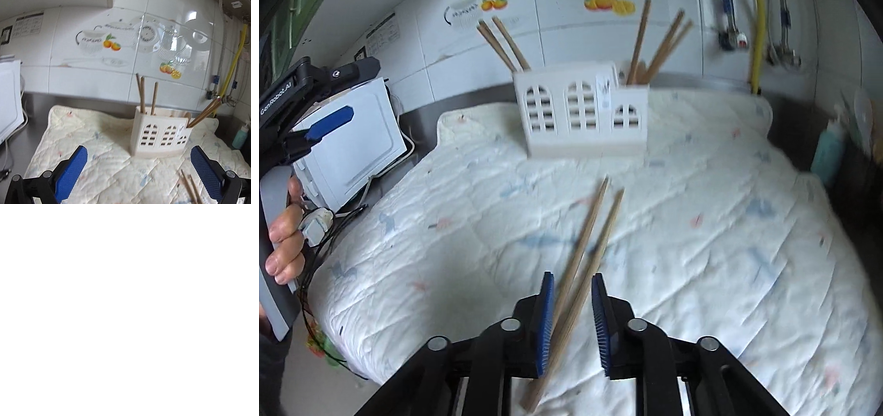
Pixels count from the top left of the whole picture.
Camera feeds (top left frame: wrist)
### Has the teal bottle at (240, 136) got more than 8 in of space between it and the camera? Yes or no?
Yes.

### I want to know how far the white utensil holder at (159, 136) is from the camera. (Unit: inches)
13.6 in, roughly.

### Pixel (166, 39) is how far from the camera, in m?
Roughly 0.442 m from the viewpoint.

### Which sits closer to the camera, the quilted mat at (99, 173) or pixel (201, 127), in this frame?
The quilted mat at (99, 173) sits closer.

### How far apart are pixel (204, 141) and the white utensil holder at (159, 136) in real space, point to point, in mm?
They're about 312 mm apart.

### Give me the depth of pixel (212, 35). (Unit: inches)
Around 17.4 in.

